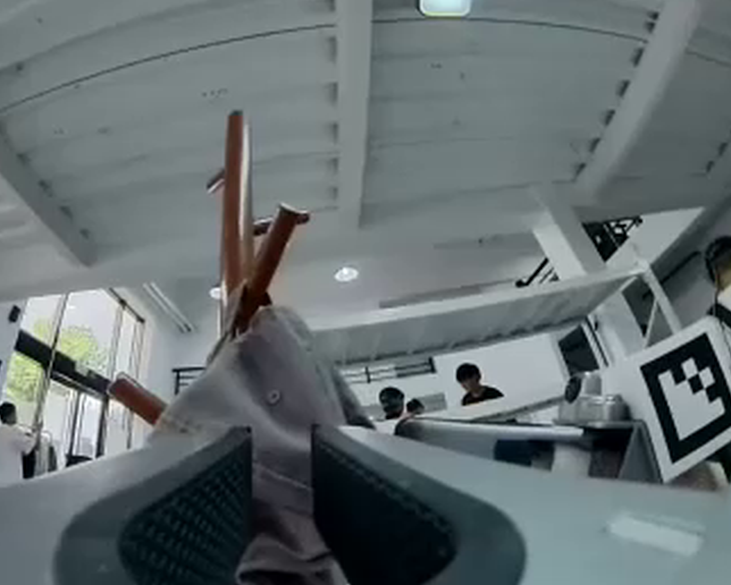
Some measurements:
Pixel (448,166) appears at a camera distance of 2.2 m.
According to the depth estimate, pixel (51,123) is 1.2 m from the camera.
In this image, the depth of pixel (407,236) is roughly 2.3 m.
